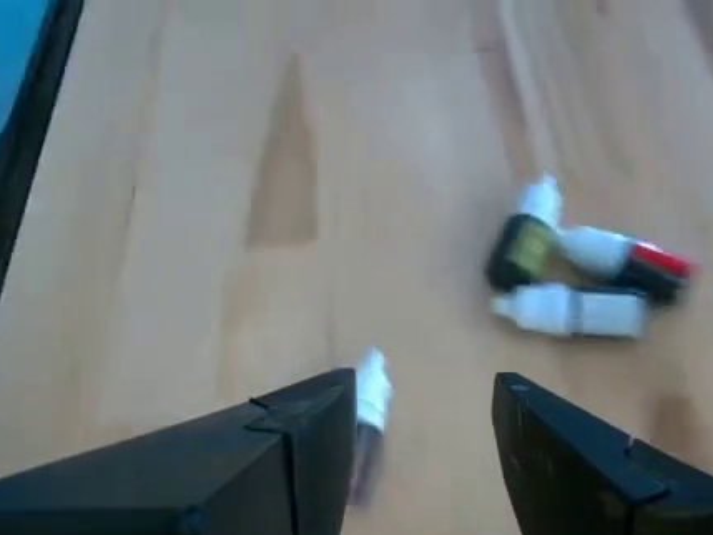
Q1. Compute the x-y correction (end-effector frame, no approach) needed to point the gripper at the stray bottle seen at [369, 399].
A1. Just 1.5 centimetres to the left and 3.4 centimetres down.

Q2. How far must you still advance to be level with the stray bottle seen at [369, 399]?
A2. About 5.5 centimetres, forward only.

